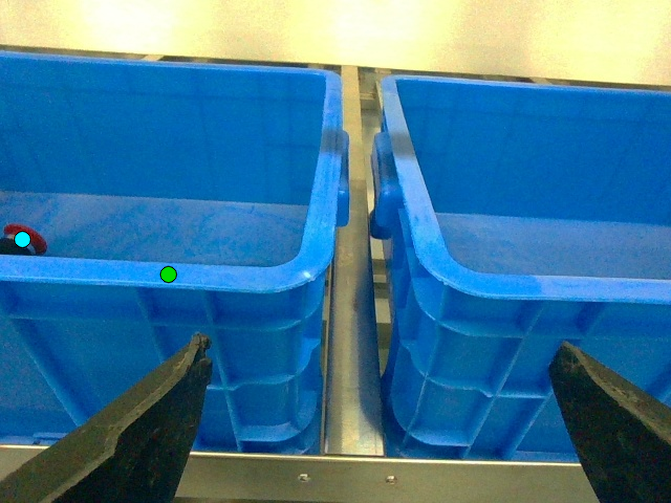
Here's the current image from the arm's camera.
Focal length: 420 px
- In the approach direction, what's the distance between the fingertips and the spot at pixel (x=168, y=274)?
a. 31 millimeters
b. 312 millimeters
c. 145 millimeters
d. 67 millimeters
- d. 67 millimeters
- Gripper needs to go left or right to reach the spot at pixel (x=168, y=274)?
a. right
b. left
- b. left
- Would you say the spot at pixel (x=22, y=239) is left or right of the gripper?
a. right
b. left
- b. left
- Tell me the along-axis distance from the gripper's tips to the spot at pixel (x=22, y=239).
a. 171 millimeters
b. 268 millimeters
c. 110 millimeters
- b. 268 millimeters
